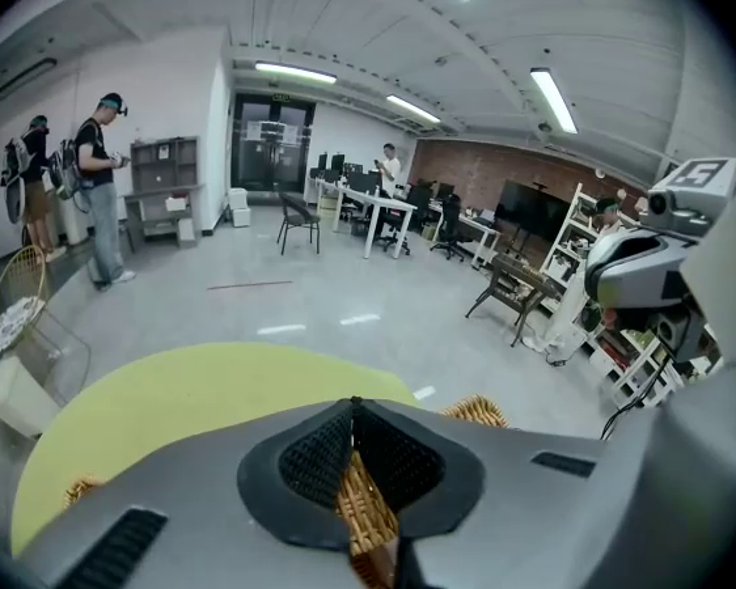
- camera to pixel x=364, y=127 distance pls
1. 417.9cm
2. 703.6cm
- 1.
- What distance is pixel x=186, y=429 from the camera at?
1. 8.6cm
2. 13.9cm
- 2.
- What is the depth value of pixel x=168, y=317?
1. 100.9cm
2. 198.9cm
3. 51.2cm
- 1.
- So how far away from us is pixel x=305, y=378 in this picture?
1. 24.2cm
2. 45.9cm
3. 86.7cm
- 1.
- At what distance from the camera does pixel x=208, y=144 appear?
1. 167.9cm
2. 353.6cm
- 1.
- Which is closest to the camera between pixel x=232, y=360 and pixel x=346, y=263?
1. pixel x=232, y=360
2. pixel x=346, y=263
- 1.
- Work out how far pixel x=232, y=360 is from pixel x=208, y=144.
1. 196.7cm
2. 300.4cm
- 2.
